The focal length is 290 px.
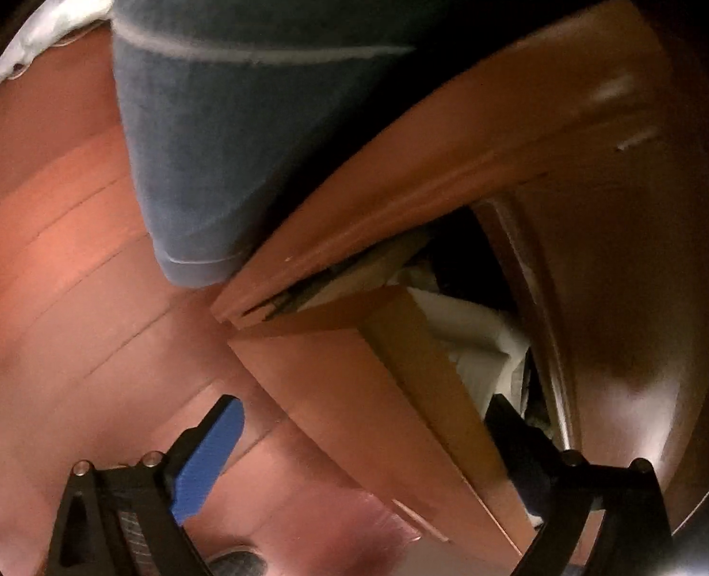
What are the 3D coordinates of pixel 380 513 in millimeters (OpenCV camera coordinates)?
(49, 442, 452)

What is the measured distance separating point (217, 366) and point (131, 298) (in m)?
0.153

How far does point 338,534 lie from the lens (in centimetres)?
39.1

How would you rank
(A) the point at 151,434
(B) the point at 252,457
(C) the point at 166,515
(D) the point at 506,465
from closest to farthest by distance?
(C) the point at 166,515
(D) the point at 506,465
(A) the point at 151,434
(B) the point at 252,457

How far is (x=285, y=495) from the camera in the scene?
0.362 meters

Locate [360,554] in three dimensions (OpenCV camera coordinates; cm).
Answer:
(0.8, 52.6, 40.2)

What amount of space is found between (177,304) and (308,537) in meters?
0.429

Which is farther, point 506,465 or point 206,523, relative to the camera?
point 206,523

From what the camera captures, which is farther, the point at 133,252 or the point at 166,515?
the point at 133,252

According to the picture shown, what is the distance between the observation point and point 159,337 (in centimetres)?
31.8

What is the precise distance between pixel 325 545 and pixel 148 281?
0.522 m

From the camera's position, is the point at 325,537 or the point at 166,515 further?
the point at 325,537

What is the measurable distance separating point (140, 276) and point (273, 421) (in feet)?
0.913

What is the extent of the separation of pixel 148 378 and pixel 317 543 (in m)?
0.391

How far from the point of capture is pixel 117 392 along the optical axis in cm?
26.7

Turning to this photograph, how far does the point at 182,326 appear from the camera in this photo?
340 mm

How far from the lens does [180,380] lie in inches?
12.69

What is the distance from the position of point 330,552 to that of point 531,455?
0.541 metres

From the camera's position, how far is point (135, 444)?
0.856 ft

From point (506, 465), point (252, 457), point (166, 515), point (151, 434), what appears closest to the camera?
point (166, 515)

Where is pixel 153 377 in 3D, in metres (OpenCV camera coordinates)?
(-0.262, 0.111, 0.302)

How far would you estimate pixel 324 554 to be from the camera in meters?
0.365

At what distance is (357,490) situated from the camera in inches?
17.16
